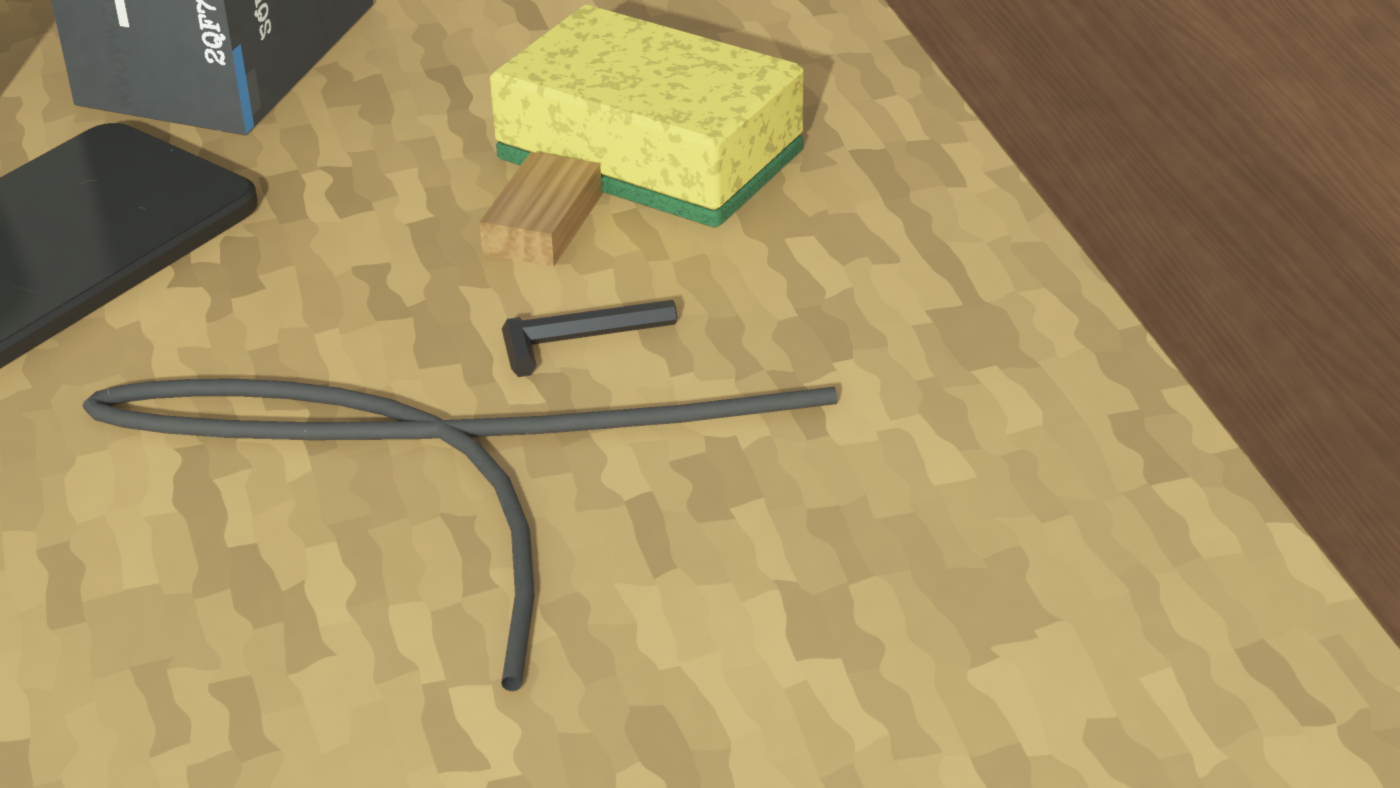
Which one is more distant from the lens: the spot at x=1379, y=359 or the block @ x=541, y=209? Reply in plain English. It's the spot at x=1379, y=359.
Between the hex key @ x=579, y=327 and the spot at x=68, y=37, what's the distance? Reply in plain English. Approximately 226 mm.
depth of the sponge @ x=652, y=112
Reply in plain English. I'd say 713 mm.
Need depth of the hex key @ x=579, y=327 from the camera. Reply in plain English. That's 671 mm.
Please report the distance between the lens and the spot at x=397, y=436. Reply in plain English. It's roughly 636 mm from the lens.
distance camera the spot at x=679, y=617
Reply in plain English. It's about 579 mm away.
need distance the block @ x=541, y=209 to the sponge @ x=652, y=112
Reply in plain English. Approximately 46 mm.
